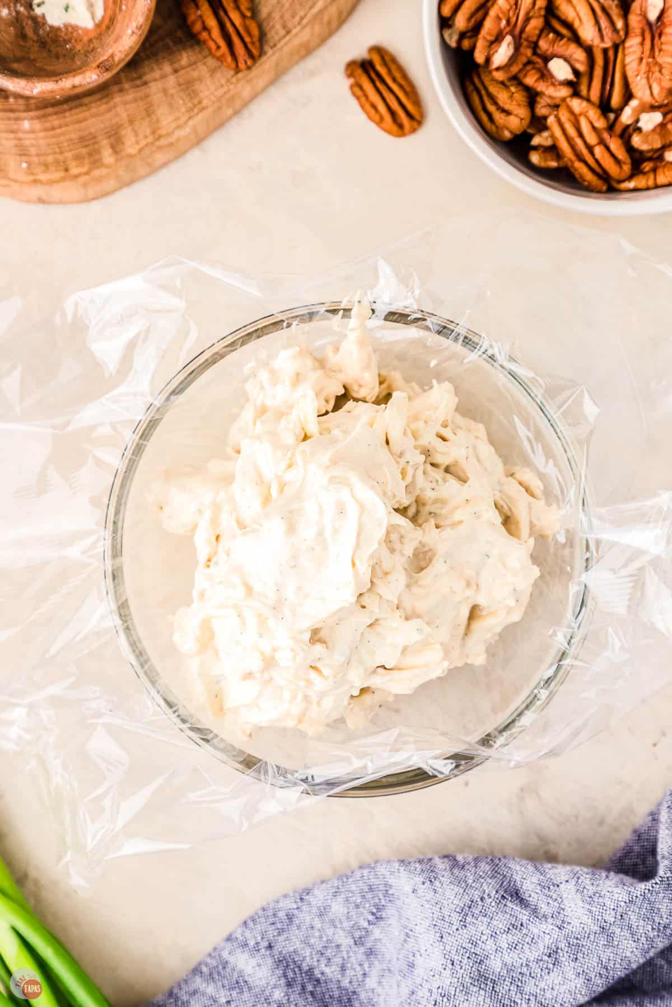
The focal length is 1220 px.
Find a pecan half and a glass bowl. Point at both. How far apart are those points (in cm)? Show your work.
Pecan half: pixel (588, 144), depth ~ 48.4 cm
Glass bowl: pixel (439, 704), depth ~ 48.1 cm
Difference in the image plane ~ 22.9 cm
Depth difference = 48.4 - 48.1 = 0.3 cm
Straight-line distance = sqrt(difference in the image plane**2 + depth difference**2) = sqrt(22.9**2 + 0.3**2) = 22.9 cm
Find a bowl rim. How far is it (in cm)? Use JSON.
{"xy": [220, 744], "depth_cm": 46.9}
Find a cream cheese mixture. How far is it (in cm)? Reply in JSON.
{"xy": [349, 542], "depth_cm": 40.2}
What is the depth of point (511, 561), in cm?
42.8
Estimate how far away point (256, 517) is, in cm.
41.8
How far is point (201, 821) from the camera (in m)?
0.49
